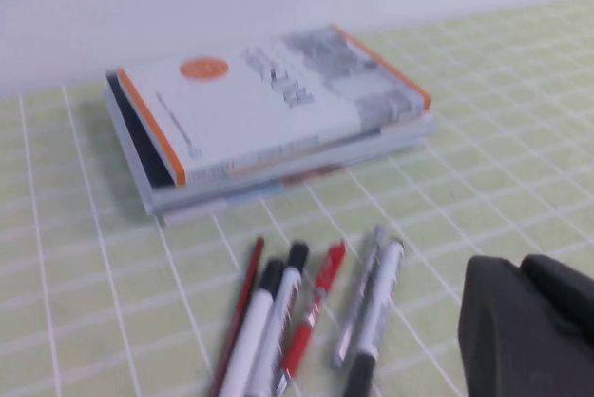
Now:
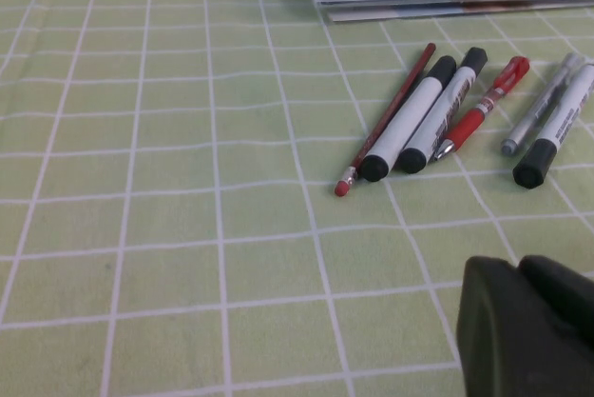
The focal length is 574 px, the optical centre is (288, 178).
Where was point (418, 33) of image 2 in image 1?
[248, 220]
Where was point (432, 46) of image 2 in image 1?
[261, 240]
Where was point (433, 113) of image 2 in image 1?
[268, 340]
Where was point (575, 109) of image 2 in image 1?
[385, 303]
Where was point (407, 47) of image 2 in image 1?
[239, 241]
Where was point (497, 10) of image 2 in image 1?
[314, 177]
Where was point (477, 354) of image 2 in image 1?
on the gripper
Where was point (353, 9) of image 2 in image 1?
[184, 207]
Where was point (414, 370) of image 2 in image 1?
out of view
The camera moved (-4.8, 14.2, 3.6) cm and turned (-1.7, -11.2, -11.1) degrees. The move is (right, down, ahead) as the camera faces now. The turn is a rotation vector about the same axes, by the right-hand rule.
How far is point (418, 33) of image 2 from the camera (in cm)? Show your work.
Match in image 1: (248, 220)
Lens distortion: small
Corrected for the turn = (248, 220) rotated by (1.7, 11.2, 11.1) degrees = (354, 205)
Shift in y = 205 − 33 = 172 px
Pixels from centre = 205 − 178 = 27 px
Depth = (focal length × move down − pixels from centre × move ahead) / shift = (574 × 14.2 − 27 × 3.6) / 172 = (8150.8 − 97.2) / 172 = 8053.6 / 172 = 46.8 cm
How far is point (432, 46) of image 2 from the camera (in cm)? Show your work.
Match in image 1: (261, 240)
Lens distortion: small
Corrected for the turn = (261, 240) rotated by (1.7, 11.2, 11.1) degrees = (363, 228)
Shift in y = 228 − 46 = 182 px
Pixels from centre = 228 − 178 = 50 px
Depth = (focal length × move down − pixels from centre × move ahead) / shift = (574 × 14.2 − 50 × 3.6) / 182 = (8150.8 − 180) / 182 = 7970.8 / 182 = 43.8 cm
